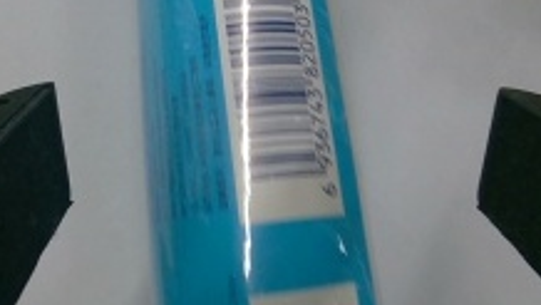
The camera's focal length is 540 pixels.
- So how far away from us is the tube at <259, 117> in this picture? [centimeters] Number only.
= 12.3
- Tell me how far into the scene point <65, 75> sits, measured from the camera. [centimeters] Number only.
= 18.3
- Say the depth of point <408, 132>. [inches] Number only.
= 7.6
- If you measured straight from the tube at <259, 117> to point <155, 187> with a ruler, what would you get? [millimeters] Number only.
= 34
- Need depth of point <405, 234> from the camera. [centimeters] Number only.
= 18.3
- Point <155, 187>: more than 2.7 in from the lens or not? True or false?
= True.
